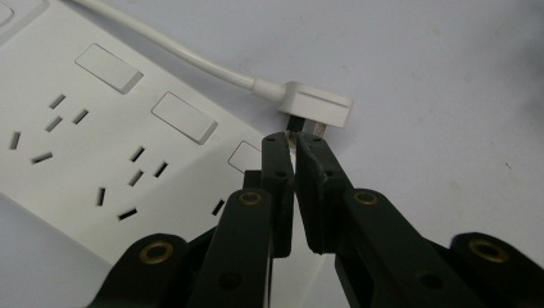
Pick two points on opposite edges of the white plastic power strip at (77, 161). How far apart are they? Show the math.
True size ~ 8.4 cm
Edge pixels: (40, 217), (146, 59)
Size in the image = sqrt((146 - 40)**2 + (217 - 59)**2) = 190 px
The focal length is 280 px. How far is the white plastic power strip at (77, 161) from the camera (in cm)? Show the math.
Distance = focal length * true size / size in the image = 280 * 8.4 / 190 = 12.4 cm
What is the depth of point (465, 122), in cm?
19.6
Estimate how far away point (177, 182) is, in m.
0.127
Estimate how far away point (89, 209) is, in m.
0.118
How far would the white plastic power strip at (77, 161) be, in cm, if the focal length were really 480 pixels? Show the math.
Distance = focal length * true size / size in the image = 480 * 8.4 / 190 = 21.2 cm
